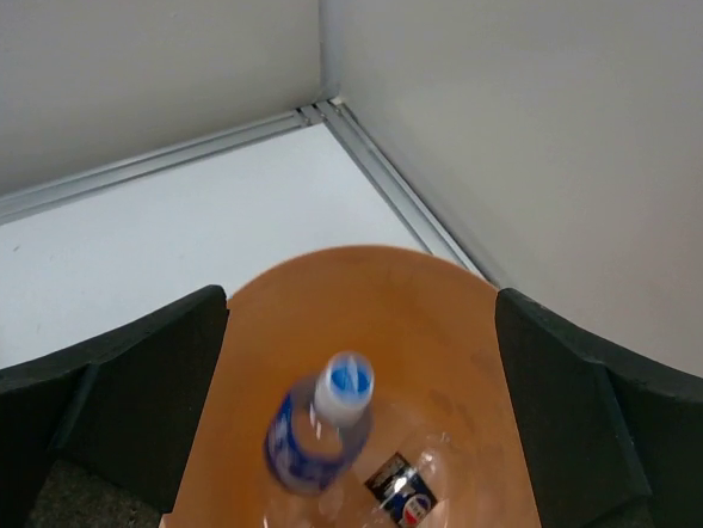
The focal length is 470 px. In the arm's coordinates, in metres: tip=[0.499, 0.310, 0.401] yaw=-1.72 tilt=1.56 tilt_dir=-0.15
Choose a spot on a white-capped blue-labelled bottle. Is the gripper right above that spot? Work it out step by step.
White-capped blue-labelled bottle: pixel (320, 429)
Spot straight below the gripper: (337, 447)
Gap right in the image ≈ -0.010 m
Gap up in the image ≈ 0.008 m
Image right, in the arm's axes = (cos(yaw), sin(yaw)) = (cos(-1.72), sin(-1.72)) = (-0.149, -0.989)
Image up, in the arm's axes = (-sin(yaw), cos(yaw)) = (0.989, -0.149)
Move = gap right × image right + gap up × image up = -0.010 × (-0.149, -0.989) + 0.008 × (0.989, -0.149) = (0.009, 0.009) m
Target = tip + move = (0.499, 0.310) + (0.009, 0.009) = (0.508, 0.319) m
Distance to move = √(0.009² + 0.009²) = 0.013 m
Lined up (within 0.02 m)? 0.013 < 0.02, so yes
